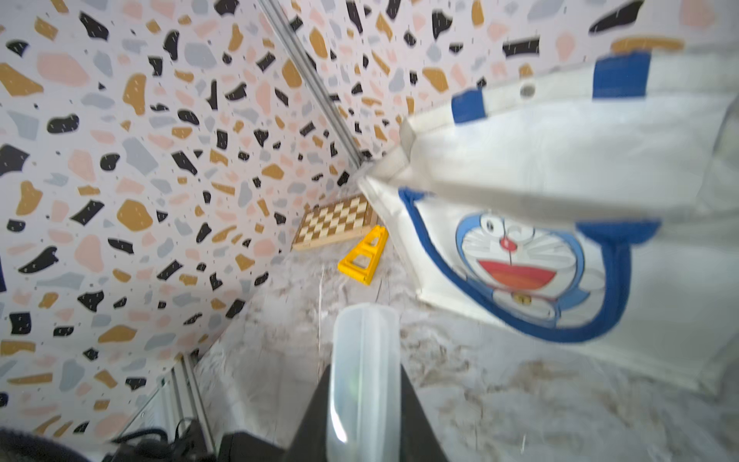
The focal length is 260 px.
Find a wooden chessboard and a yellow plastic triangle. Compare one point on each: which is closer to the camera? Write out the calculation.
Wooden chessboard: pixel (342, 220), depth ≈ 65.0 cm
Yellow plastic triangle: pixel (368, 251), depth ≈ 56.3 cm
Comparison: 56.3 < 65.0
Answer: yellow plastic triangle
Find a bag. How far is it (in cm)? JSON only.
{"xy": [552, 195], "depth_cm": 34.6}
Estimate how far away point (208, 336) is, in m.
0.708
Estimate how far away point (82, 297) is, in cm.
53.8
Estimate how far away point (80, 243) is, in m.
0.521
